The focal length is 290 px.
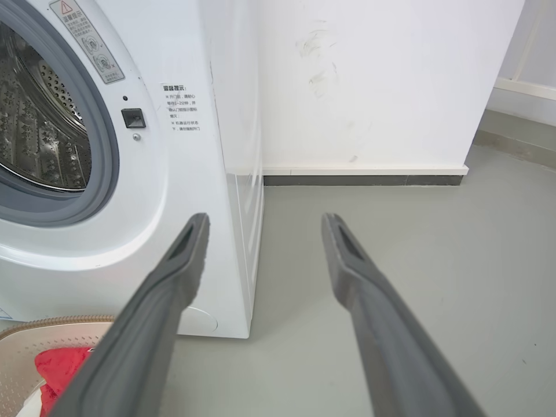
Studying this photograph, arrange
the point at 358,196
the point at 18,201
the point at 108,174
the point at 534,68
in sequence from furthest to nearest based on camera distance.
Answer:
the point at 534,68 > the point at 358,196 > the point at 18,201 > the point at 108,174

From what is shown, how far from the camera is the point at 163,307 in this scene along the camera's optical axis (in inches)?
2.76

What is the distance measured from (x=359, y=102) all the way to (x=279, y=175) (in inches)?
13.82

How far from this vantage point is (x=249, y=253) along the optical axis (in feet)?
1.846

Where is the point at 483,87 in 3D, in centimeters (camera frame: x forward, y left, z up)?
(82.9, -59.1, 34.9)

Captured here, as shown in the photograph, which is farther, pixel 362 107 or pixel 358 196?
pixel 358 196

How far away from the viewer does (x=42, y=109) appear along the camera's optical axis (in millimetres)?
651

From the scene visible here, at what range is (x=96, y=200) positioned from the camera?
379 millimetres

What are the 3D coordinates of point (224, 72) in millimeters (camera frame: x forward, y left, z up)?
(315, 61, 154)

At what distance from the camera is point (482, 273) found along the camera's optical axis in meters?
0.735

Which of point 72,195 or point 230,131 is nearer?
point 230,131

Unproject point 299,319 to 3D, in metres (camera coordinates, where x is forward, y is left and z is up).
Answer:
(0.639, -0.047, -0.247)

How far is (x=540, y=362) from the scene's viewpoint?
56.1 cm

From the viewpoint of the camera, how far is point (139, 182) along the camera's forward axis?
36.2cm

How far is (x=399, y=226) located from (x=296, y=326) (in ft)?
1.490

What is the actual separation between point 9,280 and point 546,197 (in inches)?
58.55

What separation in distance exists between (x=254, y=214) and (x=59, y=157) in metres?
0.488

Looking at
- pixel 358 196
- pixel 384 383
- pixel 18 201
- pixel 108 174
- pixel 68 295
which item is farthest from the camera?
pixel 358 196

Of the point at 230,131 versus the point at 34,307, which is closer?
the point at 230,131

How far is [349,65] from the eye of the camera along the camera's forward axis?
0.803 m

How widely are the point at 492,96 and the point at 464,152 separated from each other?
60.3 centimetres

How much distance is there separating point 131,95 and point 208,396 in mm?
520

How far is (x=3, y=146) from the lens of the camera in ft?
1.773
